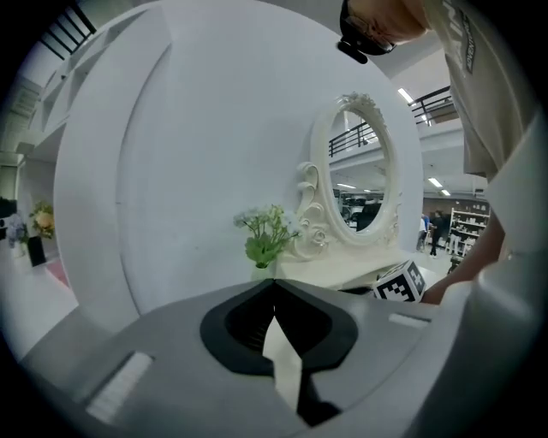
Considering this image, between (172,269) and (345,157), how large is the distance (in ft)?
2.646

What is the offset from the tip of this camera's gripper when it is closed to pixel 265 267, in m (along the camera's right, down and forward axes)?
(-0.028, 0.071, 0.201)

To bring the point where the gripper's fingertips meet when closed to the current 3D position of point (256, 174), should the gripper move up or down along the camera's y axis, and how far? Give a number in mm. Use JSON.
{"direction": "up", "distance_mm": 196}

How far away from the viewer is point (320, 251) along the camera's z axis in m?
0.441

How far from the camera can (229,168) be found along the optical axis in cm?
38.6

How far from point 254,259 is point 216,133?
0.408m

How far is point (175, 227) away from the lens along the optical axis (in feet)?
1.208

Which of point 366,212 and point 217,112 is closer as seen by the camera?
point 217,112

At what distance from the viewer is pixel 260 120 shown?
385 mm

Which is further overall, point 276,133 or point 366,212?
point 366,212

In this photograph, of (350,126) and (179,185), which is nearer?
(179,185)

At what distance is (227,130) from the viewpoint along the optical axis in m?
0.368

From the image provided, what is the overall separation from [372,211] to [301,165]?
45.8cm

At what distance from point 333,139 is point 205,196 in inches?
20.34

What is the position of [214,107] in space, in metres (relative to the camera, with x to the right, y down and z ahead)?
(-0.206, -0.384, 0.345)

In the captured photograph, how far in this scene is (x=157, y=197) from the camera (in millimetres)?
342

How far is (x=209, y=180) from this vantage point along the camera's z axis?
37.8 cm

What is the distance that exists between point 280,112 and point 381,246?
769 mm

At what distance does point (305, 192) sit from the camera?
0.409 m

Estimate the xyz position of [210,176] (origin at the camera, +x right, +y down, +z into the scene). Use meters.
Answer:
(-0.202, -0.130, 0.376)

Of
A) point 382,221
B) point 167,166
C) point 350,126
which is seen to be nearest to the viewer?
point 167,166

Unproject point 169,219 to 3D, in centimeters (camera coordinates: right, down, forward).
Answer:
(-34.7, 0.6, 36.1)

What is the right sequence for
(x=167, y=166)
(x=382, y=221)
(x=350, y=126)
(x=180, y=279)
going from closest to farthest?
(x=167, y=166) < (x=180, y=279) < (x=350, y=126) < (x=382, y=221)

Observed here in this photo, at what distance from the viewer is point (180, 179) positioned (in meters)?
0.355

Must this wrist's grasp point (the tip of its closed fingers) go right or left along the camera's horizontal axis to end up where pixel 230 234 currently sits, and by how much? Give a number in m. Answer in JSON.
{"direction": "left", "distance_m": 0.150}

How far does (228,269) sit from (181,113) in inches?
22.88

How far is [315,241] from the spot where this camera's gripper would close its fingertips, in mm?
325
